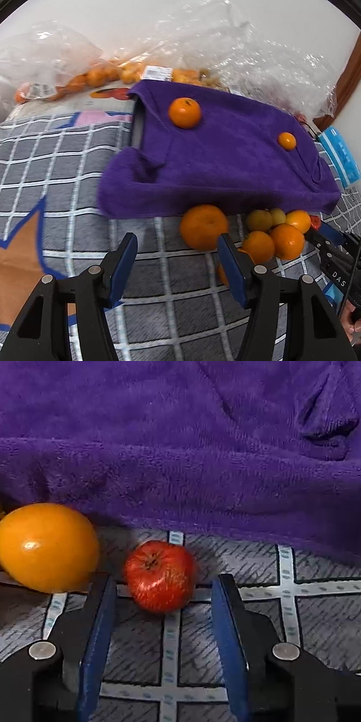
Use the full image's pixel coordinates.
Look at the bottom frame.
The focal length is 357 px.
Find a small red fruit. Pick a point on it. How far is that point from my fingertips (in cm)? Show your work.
Where the fingertips would meet: pixel (167, 591), depth ≈ 12.9 cm
Small red fruit: pixel (160, 574), depth ≈ 11.1 cm
Ahead = object depth − fingertip depth = 11.1 − 12.9 = -1.8 cm
Right of the fingertips ≈ -0.2 cm
Down from the fingertips ≈ -1.1 cm
Straight-line distance = √(ahead² + right² + down²) = √((-1.8)² + (-0.2)² + (-1.1)²) = 2.1 cm
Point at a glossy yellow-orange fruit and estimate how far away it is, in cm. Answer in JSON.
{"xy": [46, 547], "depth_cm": 10.9}
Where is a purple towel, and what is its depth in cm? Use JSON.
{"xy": [123, 423], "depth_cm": 16.8}
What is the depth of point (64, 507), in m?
0.119
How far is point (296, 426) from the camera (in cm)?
15.8
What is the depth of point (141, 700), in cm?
10.1
